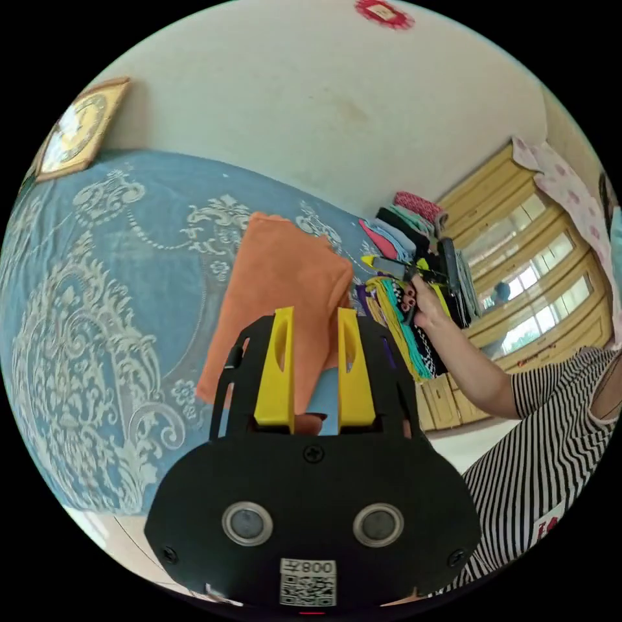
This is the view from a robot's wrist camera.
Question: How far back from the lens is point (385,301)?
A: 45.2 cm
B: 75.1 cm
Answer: B

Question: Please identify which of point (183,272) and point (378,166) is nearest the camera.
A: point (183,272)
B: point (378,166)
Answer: A

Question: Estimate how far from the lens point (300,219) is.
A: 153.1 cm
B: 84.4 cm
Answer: B

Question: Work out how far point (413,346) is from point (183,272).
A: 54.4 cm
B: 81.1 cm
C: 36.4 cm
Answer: B

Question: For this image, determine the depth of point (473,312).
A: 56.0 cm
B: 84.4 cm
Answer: B

